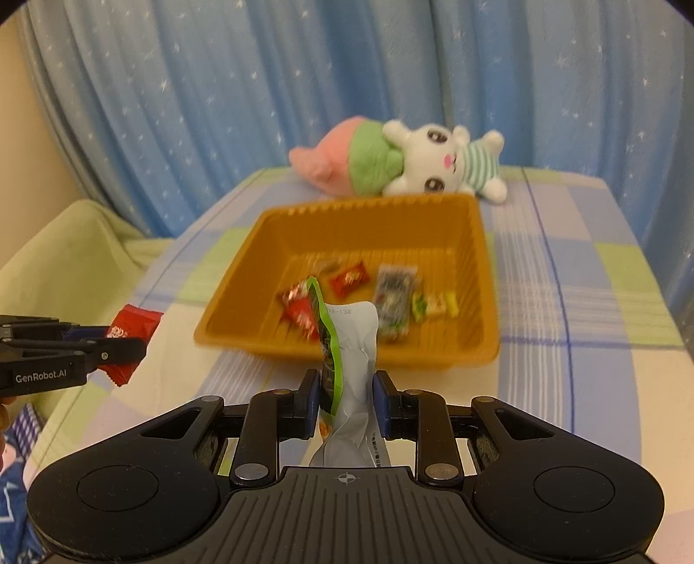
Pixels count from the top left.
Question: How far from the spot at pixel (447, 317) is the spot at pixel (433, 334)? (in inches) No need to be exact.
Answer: 1 inch

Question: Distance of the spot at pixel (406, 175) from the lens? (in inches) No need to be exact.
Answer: 18 inches

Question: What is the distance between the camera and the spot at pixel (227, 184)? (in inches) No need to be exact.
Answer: 36 inches

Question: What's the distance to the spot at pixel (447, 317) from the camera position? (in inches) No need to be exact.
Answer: 13 inches

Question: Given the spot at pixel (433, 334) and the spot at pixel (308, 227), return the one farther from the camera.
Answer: the spot at pixel (308, 227)

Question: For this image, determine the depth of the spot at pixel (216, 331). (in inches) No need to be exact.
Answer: 12 inches

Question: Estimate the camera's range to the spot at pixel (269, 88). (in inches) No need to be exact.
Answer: 25 inches

